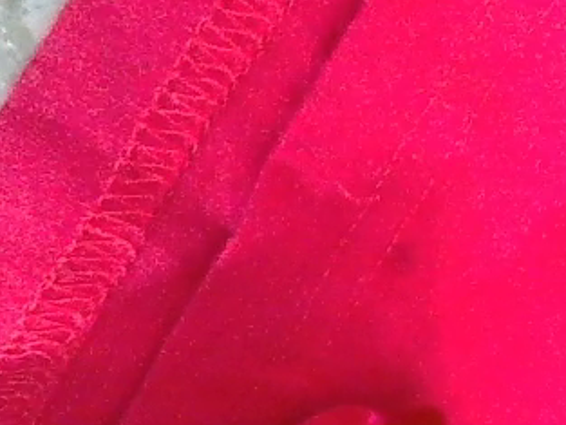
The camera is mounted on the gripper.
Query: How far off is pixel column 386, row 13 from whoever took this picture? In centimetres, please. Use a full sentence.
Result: The camera sees pixel column 386, row 13 at a depth of 9.3 centimetres.
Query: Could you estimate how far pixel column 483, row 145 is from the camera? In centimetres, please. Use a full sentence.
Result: Measured from the camera, pixel column 483, row 145 is 10.0 centimetres away.
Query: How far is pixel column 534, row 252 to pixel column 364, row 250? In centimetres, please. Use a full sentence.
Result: Going straight from pixel column 534, row 252 to pixel column 364, row 250 covers 2.8 centimetres.
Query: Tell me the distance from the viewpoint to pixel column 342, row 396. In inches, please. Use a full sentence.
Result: Pixel column 342, row 396 sits 4.2 inches from the camera.
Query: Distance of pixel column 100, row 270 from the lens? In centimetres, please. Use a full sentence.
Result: In camera coordinates, pixel column 100, row 270 has a depth of 9.6 centimetres.
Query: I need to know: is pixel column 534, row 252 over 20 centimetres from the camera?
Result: No.
